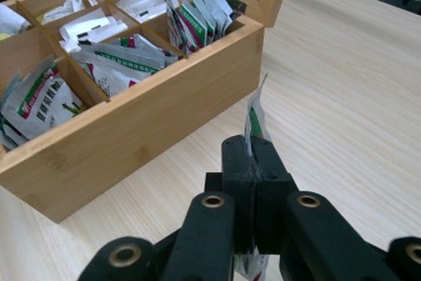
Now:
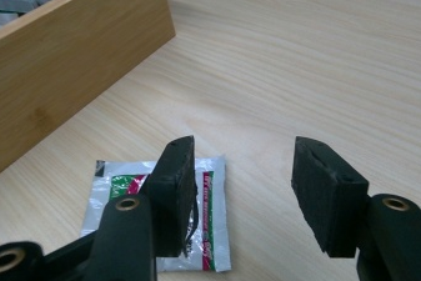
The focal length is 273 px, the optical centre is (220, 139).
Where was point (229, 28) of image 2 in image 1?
[308, 90]
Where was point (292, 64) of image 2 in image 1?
[366, 143]
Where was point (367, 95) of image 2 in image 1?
out of view
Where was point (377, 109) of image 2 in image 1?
out of view
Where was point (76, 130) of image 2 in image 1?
[166, 167]
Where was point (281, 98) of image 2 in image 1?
[352, 177]
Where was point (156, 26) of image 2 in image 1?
[246, 81]
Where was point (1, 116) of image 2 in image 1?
[118, 152]
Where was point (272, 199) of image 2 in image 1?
hidden
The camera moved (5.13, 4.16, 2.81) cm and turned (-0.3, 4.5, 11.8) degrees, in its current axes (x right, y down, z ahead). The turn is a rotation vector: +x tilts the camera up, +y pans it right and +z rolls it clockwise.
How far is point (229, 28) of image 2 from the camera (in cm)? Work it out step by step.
Match in image 1: (308, 90)
Lens distortion: small
With the camera's turn undone = (308, 90) rotated by (0.3, -4.5, -11.8) degrees = (273, 75)
Shift in y = 75 − 28 = 47 px
Pixels from centre = 75 − 139 = -64 px
Depth = (focal length × move down − pixels from centre × move ahead) / shift = (273 × 4.16 − (-64) × 2.81) / 47 = (1135.68 − (-179.84)) / 47 = 1315.52 / 47 = 28.0 cm
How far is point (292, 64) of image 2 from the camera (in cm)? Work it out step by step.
Match in image 1: (366, 143)
Lens distortion: small
With the camera's turn undone = (366, 143) rotated by (0.3, -4.5, -11.8) degrees = (337, 115)
Shift in y = 115 − 64 = 51 px
Pixels from centre = 115 − 139 = -24 px
Depth = (focal length × move down − pixels from centre × move ahead) / shift = (273 × 4.16 − (-24) × 2.81) / 51 = (1135.68 − (-67.44)) / 51 = 1203.12 / 51 = 23.6 cm
